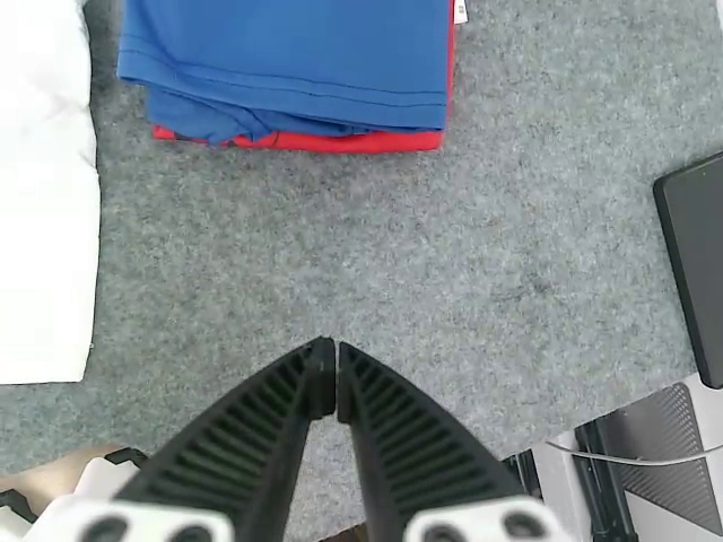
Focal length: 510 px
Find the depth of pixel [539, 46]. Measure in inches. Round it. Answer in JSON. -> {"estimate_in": 13}
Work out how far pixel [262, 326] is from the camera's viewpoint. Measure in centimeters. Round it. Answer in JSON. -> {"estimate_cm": 28}
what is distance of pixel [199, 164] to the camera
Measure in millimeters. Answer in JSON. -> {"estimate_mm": 263}
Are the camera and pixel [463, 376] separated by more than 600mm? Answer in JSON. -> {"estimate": false}
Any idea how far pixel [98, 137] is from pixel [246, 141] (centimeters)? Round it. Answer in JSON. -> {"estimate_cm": 7}
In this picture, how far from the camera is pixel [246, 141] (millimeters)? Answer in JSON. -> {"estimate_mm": 259}
